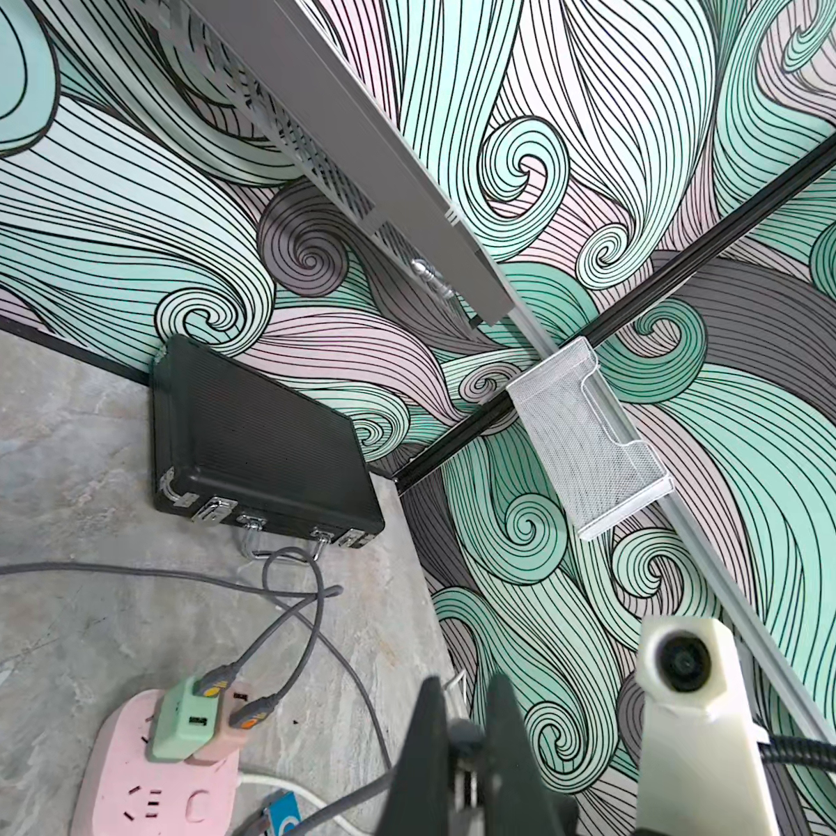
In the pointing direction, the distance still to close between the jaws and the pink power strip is 11.5 centimetres.
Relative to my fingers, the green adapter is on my left.
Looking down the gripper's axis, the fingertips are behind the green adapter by 14.5 centimetres.
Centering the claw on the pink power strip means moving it 21.9 centimetres left and 26.4 centimetres down.
